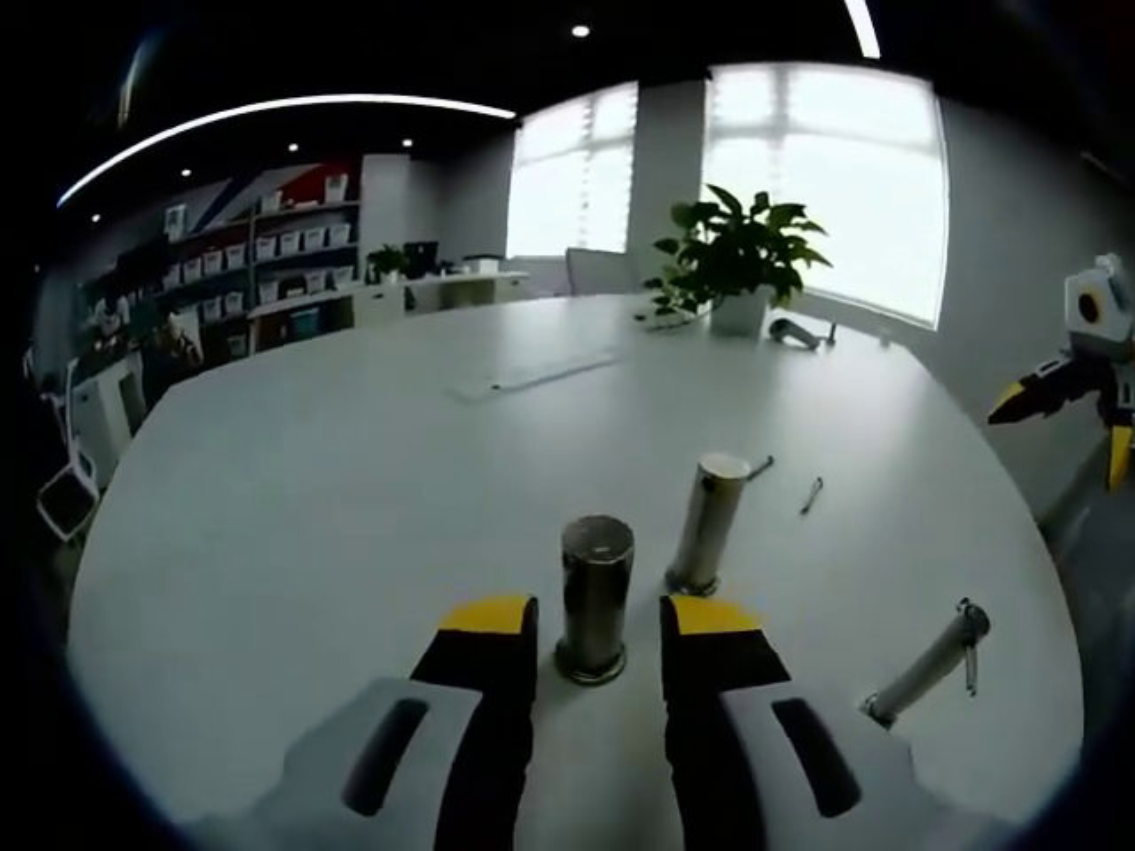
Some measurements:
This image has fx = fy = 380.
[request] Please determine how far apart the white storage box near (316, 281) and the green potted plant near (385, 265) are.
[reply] Roughly 1984mm.
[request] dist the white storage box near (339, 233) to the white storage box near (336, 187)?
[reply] Roughly 636mm.
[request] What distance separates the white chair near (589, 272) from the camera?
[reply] Roughly 1584mm.
